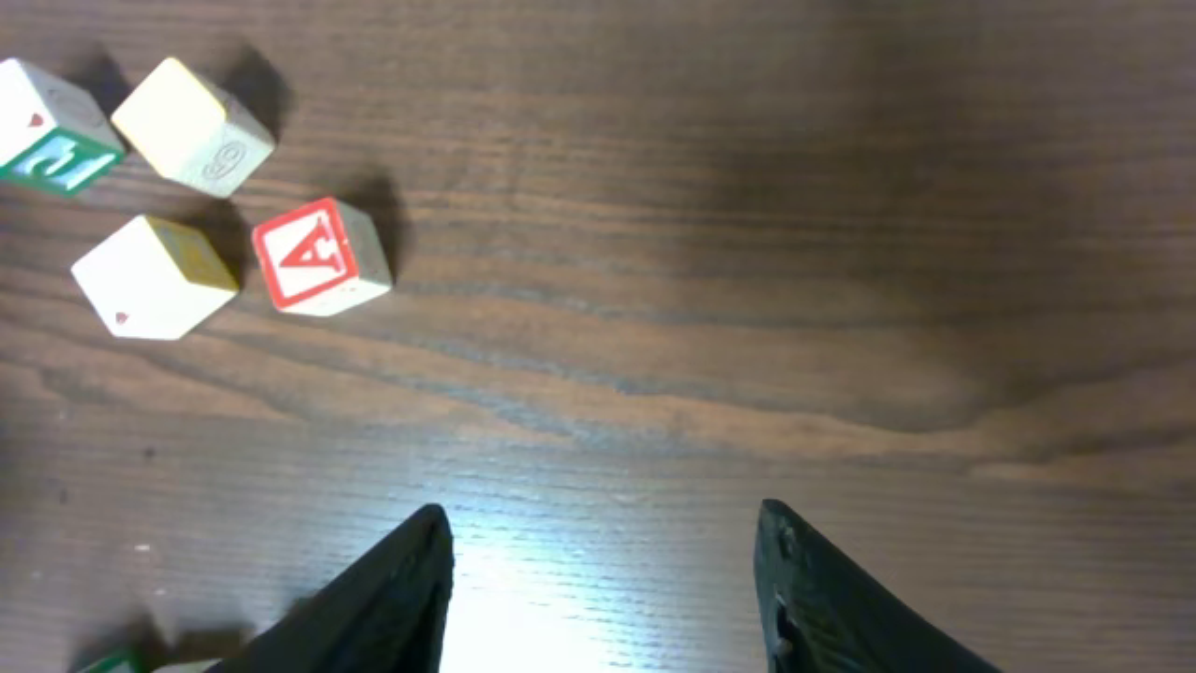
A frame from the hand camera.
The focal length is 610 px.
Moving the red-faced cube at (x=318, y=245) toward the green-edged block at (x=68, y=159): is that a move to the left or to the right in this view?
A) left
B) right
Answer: A) left
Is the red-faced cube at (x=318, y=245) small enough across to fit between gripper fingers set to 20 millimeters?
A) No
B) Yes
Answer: A) No
